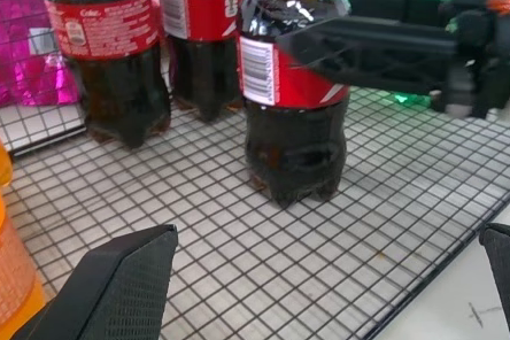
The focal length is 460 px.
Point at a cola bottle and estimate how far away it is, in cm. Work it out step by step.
Pixel: (102, 16)
Edges: (60, 47), (157, 18)
Apparent size = sqrt((157 - 60)^2 + (47 - 18)^2) = 101 px
Actual size ≈ 6.0 cm
Distance from the camera = focal length * actual size / apparent size = 460 * 6.0 / 101 = 27.3 cm
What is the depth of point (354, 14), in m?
0.255
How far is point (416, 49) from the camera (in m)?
0.184
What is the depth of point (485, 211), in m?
0.270
